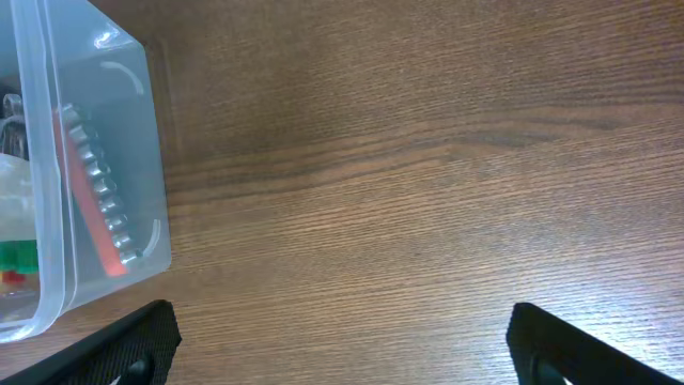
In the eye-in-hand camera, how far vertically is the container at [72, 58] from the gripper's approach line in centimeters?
Viewed through the wrist-mounted camera, the container at [72, 58] is displaced vertically from the gripper's boresight by 5.5cm up.

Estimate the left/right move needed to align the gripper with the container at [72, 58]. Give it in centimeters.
The left-right offset of the container at [72, 58] with respect to the end effector is 19.7cm left.

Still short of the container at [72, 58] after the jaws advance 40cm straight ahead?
no

